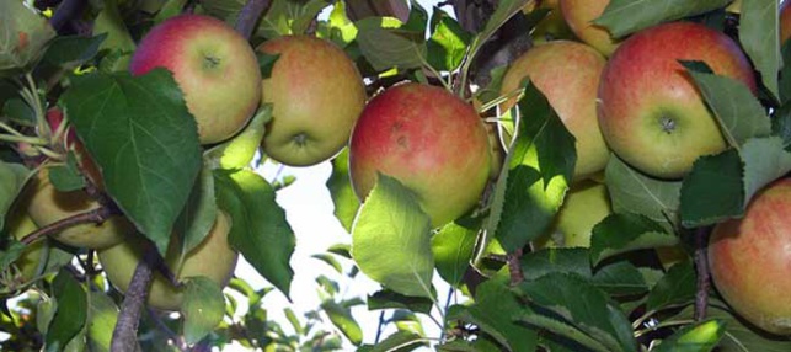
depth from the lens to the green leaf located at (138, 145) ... 28.7 in.
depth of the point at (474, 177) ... 33.5 in.
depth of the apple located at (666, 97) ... 32.4 in.
